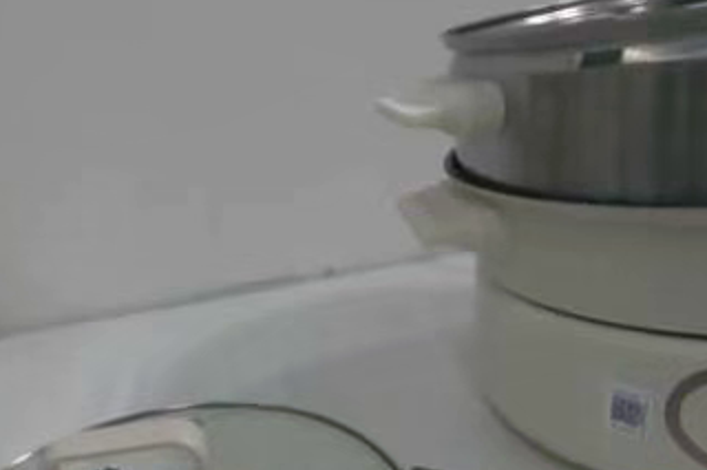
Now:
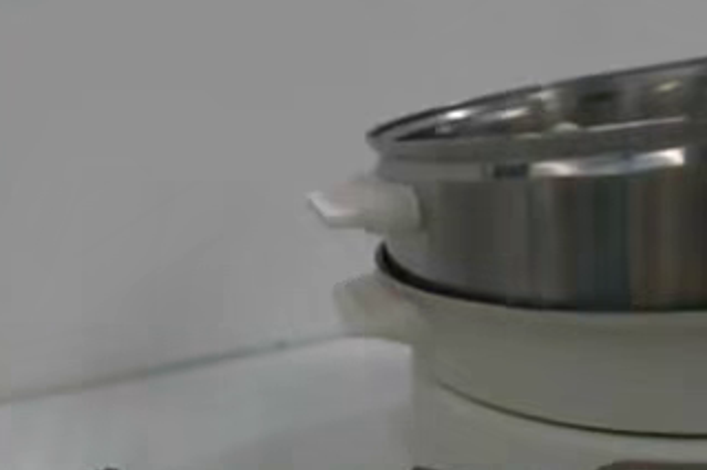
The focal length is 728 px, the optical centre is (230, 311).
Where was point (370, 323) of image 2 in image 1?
[441, 232]
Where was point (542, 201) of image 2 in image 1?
[636, 90]
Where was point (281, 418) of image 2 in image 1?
[333, 342]
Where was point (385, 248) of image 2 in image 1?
[455, 155]
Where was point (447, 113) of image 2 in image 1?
[520, 18]
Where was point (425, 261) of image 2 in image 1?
[506, 162]
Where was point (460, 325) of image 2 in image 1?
[540, 229]
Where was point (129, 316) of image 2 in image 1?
[174, 242]
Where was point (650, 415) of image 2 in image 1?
out of view
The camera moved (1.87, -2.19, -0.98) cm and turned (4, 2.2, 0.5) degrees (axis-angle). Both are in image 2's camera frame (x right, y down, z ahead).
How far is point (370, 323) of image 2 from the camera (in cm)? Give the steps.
Same point in image 1: (441, 232)
Lens distortion: small
Corrected for the turn = (441, 232) rotated by (-4, -2.2, -0.5) degrees = (410, 282)
Shift in y = 282 - 323 = -41 px
Pixels from centre = 282 - 311 = -29 px
Depth = (focal length * move down - pixels from centre * move ahead) / shift = (728 * (-2.19) - (-29) * (-0.98)) / (-41) = (-1594.32 - 28.42) / (-41) = -1622.74 / (-41) = 39.6 cm
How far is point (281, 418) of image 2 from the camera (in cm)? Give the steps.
Same point in image 1: (333, 342)
Lens distortion: small
Corrected for the turn = (333, 342) rotated by (-4, -2.2, -0.5) degrees = (306, 392)
Shift in y = 392 - 418 = -26 px
Pixels from centre = 392 - 311 = 81 px
Depth = (focal length * move down - pixels from centre * move ahead) / shift = (728 * (-2.19) - 81 * (-0.98)) / (-26) = (-1594.32 - (-79.38)) / (-26) = -1514.94 / (-26) = 58.3 cm
